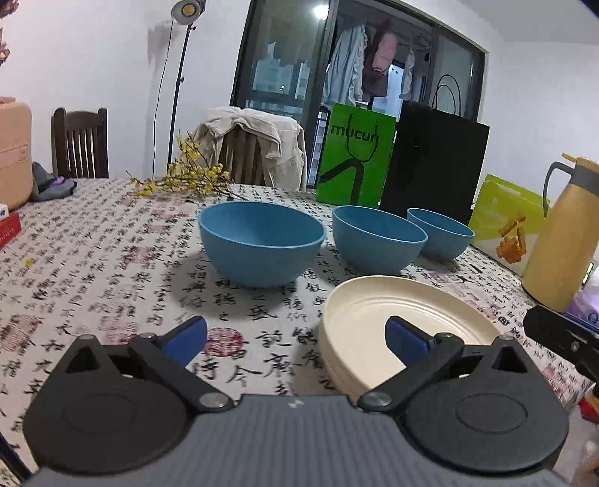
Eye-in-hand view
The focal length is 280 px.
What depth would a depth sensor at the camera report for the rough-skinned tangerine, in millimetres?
I don't see the rough-skinned tangerine anywhere in the frame.
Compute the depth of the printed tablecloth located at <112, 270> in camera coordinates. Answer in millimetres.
It's about 299 millimeters away.
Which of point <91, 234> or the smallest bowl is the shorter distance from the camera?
Pretty sure it's point <91, 234>.
